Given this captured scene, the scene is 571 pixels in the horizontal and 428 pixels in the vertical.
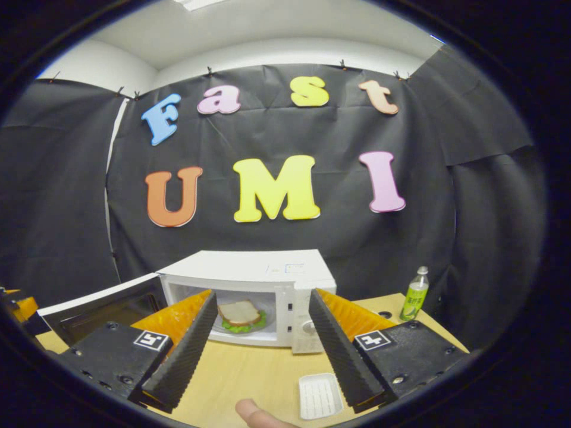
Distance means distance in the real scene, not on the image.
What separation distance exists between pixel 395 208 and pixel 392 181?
0.133 metres

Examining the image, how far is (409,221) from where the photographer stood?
0.717 meters

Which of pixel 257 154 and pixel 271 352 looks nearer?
pixel 271 352

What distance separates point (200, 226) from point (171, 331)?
0.759 metres

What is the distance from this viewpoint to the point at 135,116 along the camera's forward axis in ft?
2.125

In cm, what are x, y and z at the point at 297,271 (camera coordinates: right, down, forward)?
(3.1, 15.4, 43.3)

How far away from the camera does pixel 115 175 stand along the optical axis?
0.634 m

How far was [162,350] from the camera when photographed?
0.049m

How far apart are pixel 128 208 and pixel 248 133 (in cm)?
69.3

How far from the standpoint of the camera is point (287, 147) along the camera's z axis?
778 mm

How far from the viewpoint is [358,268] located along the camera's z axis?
73.3 cm

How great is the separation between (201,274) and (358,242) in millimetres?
603

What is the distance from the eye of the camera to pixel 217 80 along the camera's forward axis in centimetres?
77.3

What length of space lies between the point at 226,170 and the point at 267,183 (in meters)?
0.192

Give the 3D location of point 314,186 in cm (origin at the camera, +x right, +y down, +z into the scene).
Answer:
(11.9, -12.4, 76.2)

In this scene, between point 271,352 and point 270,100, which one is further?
point 270,100

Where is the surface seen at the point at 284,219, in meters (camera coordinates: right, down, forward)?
(-0.005, 0.023, 0.763)

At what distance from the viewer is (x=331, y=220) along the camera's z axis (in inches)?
29.55

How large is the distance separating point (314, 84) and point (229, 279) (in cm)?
105.9

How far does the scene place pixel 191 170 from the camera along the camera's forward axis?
0.748m
